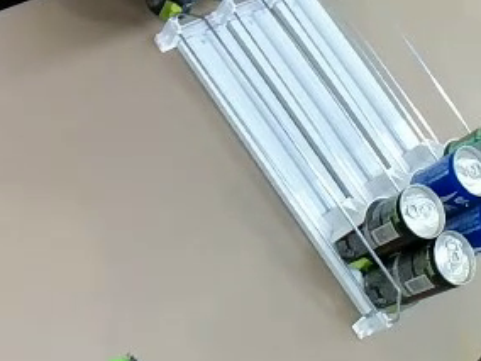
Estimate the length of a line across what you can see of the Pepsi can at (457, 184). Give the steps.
Physical span ≈ 5.6 cm
Edge pixels: (442, 158), (471, 208)
Span in the image = √((471 - 442)² + (208 - 158)²) = 58 px
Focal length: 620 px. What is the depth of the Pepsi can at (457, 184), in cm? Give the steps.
Depth = focal length · physical span / span in the image = 620 · 5.6 / 58 = 59.9 cm
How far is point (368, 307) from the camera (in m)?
0.622
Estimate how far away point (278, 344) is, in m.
0.570
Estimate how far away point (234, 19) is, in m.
0.676
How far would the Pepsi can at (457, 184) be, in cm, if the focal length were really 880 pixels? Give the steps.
Depth = focal length · physical span / span in the image = 880 · 5.6 / 58 = 85.0 cm
